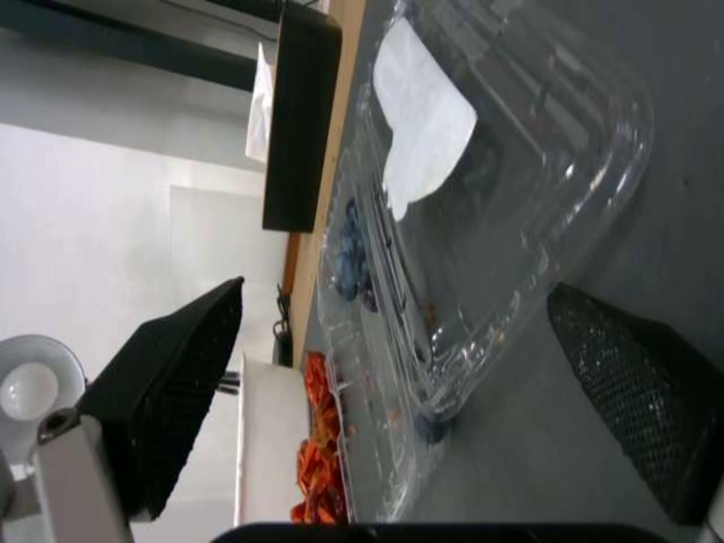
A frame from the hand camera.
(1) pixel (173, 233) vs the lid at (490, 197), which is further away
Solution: Pixel (173, 233) sits farther back.
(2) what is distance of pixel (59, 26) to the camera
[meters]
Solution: 0.603 m, roughly.
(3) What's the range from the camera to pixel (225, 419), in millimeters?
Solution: The depth is 1014 mm.
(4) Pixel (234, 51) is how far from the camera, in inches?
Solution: It's 32.7 in away.
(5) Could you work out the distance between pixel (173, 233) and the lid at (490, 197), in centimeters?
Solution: Approximately 65.3 cm.
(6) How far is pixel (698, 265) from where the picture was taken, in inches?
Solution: Roughly 3.2 in.
